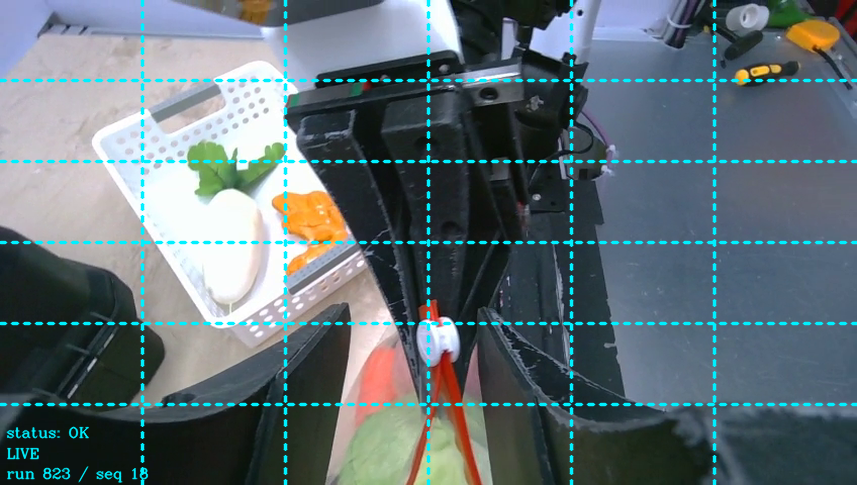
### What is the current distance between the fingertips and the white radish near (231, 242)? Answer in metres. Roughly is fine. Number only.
0.34

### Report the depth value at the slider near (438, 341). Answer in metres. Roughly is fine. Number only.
0.15

